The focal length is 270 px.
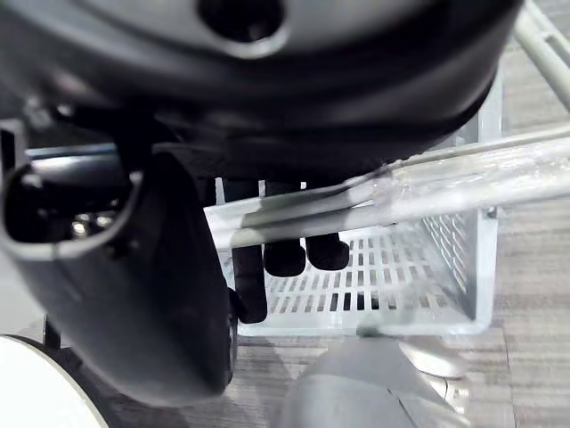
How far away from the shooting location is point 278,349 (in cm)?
72.5

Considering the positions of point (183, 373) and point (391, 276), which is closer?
point (183, 373)

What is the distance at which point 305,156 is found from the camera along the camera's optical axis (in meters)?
0.064

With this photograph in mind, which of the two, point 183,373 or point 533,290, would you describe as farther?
point 533,290

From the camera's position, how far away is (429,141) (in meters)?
0.066

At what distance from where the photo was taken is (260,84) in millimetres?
44

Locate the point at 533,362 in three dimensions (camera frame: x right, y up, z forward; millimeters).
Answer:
(530, -314, 570)

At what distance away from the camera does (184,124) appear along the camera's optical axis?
1.95 inches

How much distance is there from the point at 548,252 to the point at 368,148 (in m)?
0.742

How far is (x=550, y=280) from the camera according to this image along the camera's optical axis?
56.6 cm

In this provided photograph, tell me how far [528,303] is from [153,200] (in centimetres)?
78.2

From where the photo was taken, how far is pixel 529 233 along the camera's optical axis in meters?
0.580

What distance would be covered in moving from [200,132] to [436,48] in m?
0.044

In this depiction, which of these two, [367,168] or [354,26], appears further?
[367,168]

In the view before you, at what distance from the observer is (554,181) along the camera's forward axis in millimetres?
76

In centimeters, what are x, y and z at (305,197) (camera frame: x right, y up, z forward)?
(0.5, 0.7, 8.8)

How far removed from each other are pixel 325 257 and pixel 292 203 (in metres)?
0.048

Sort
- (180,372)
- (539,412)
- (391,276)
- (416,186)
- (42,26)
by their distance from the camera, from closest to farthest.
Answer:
(42,26) < (180,372) < (416,186) < (391,276) < (539,412)

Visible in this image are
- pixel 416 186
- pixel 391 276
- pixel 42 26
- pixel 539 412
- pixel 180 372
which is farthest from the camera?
pixel 539 412

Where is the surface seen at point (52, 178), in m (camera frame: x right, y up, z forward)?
(-0.040, 0.007, 0.045)

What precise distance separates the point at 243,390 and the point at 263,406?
2.62 inches

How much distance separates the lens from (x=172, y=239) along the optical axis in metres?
0.050

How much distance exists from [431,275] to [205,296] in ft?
0.994
